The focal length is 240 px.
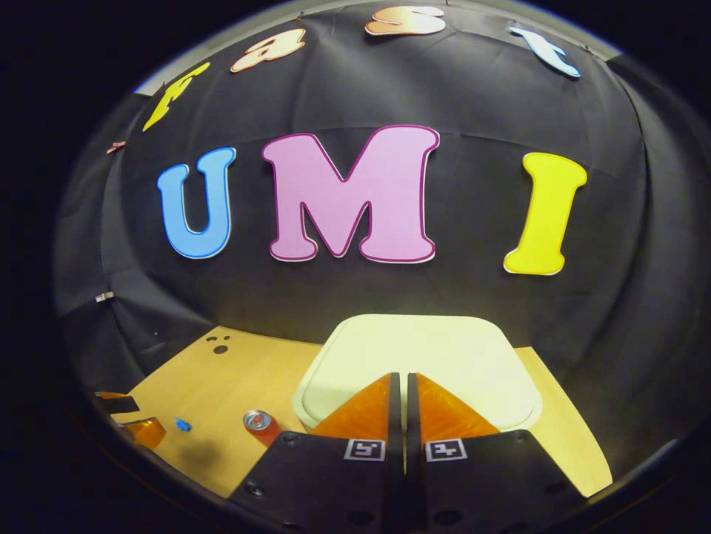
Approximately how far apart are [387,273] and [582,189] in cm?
48.4

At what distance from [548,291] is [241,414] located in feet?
2.601

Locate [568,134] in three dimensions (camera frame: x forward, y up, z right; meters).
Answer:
(0.261, 0.327, 0.409)

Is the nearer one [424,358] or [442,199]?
[424,358]

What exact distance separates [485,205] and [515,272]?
178 millimetres

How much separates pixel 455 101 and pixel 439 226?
28.9 centimetres

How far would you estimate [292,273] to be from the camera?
537mm

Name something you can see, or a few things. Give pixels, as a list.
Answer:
- small blue scrap (182, 424)

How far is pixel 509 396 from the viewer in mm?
132

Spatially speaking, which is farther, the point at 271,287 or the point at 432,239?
the point at 271,287

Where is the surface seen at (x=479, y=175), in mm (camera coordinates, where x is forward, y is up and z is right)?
(360, 194, 216)

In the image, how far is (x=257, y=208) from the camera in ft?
1.577

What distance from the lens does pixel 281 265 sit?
0.534 metres

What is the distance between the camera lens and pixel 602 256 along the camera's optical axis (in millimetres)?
339

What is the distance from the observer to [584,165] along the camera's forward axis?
0.275m

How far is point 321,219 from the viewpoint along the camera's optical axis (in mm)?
461

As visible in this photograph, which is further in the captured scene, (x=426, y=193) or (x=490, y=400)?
(x=426, y=193)

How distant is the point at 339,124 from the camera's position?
37.8 centimetres
